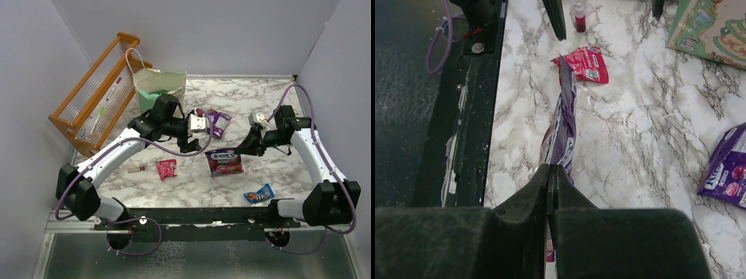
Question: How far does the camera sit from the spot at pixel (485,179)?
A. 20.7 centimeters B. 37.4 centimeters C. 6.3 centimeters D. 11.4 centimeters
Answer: B.

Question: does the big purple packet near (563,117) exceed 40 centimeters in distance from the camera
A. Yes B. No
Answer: B.

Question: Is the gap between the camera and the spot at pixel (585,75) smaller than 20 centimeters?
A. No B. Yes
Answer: A.

